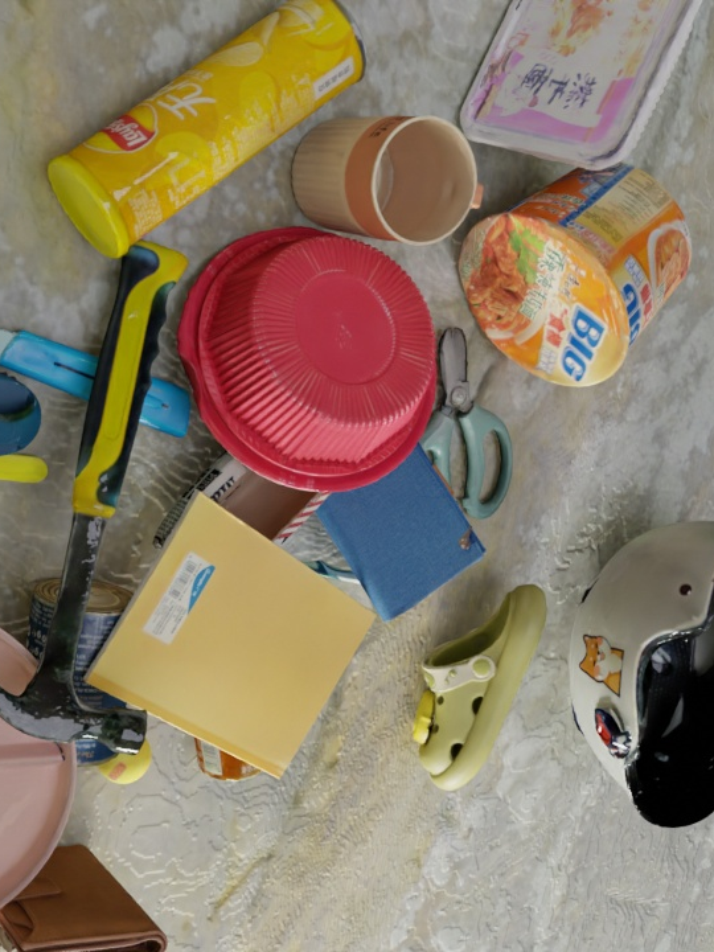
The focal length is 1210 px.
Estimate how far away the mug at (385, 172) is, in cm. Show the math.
Endpoints: (290, 180), (478, 180)
Actual size: about 12.9 cm
Apparent size = 478 - 290 = 188 px
Depth = focal length * actual size / apparent size = 1210 * 12.9 / 188 = 83.0 cm
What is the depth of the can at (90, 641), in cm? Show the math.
Endpoints: (96, 579), (82, 766)
Actual size: about 12.7 cm
Apparent size = sqrt((96 - 82)^2 + (766 - 579)^2) = 188 px
Depth = focal length * actual size / apparent size = 1210 * 12.7 / 188 = 81.7 cm
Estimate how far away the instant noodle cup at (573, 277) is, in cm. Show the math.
Endpoints: (638, 168), (504, 355)
Actual size: about 17.4 cm
Apparent size = sqrt((638 - 504)^2 + (355 - 168)^2) = 230 px
Depth = focal length * actual size / apparent size = 1210 * 17.4 / 230 = 91.5 cm
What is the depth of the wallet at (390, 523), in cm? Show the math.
Endpoints: (332, 493), (406, 610)
Actual size: about 10.6 cm
Apparent size = sqrt((406 - 332)^2 + (610 - 493)^2) = 138 px
Depth = focal length * actual size / apparent size = 1210 * 10.6 / 138 = 92.9 cm
